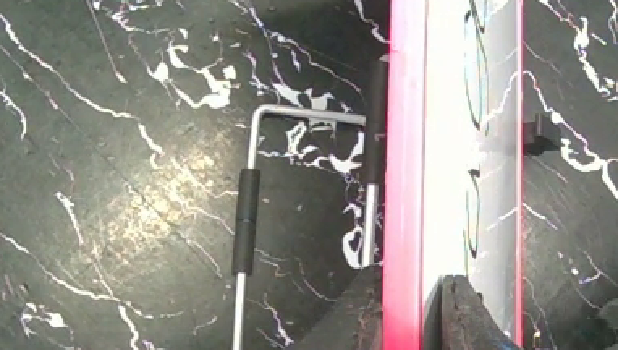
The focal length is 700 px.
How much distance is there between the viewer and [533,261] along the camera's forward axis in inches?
15.45

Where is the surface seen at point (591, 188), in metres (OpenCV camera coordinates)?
(0.172, 0.008, 0.406)

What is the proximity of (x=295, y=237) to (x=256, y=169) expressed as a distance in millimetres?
41

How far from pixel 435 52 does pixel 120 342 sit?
27.0 centimetres

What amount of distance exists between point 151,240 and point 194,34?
0.356 feet

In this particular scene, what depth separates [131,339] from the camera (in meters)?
0.35

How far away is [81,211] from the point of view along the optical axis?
1.171 feet

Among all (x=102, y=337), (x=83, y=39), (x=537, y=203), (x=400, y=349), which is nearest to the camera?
(x=400, y=349)

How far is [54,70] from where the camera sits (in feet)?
1.20

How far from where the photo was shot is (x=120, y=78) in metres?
0.37

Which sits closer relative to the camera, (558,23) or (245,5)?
(245,5)

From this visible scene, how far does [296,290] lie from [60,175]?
127 mm

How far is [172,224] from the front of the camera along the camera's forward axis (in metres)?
0.36

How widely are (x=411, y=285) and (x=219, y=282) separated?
0.26m

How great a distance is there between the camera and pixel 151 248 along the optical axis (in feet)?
1.18

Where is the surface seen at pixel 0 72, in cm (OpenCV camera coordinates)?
(-14.4, -4.8, 36.2)

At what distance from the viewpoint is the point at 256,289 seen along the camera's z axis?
364 mm

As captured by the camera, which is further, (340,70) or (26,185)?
(340,70)

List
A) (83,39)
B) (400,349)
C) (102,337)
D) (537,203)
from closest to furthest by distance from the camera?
(400,349) < (102,337) < (83,39) < (537,203)

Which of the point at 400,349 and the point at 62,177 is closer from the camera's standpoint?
the point at 400,349

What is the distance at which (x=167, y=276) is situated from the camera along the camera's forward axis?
14.10 inches

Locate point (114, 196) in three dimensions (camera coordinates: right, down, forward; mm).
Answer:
(-93, 11, 360)

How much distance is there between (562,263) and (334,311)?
1.035 ft
